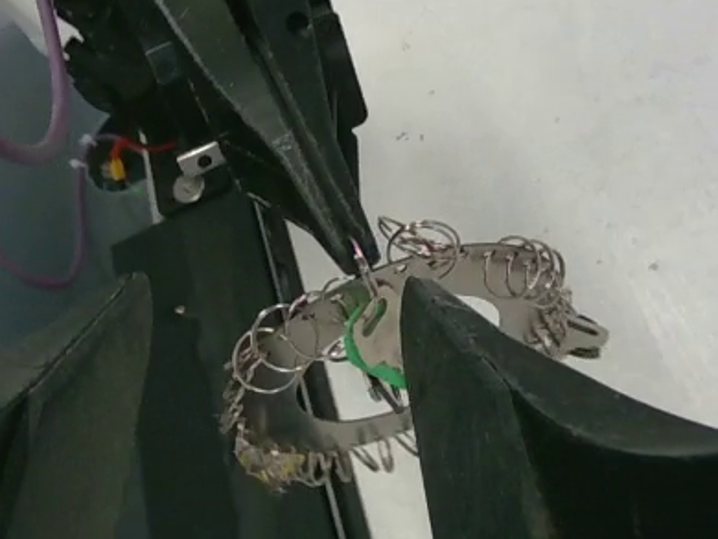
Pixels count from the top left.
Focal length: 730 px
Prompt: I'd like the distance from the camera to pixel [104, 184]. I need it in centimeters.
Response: about 64.7 cm

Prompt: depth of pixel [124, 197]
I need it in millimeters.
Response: about 638 mm

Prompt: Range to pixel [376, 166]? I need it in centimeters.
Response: about 55.6 cm

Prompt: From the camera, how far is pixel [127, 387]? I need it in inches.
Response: about 4.9 in

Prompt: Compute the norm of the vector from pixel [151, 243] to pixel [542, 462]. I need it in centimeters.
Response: about 56.7 cm

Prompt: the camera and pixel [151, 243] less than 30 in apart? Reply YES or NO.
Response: YES

